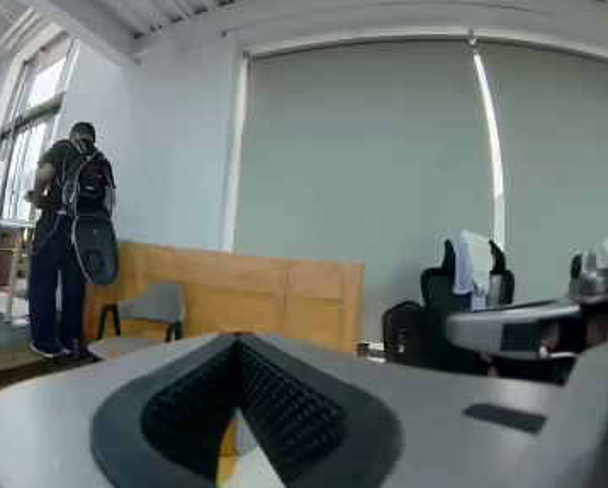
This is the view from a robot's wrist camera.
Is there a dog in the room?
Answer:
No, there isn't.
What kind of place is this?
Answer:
It is an indoor room with large windows, pale blinds and some chairs.
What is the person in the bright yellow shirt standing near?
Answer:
The person's shirt is dark, not bright yellow, and they are standing near the window on the left.
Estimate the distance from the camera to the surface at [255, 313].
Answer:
Roughly 1.45 m from the viewpoint.
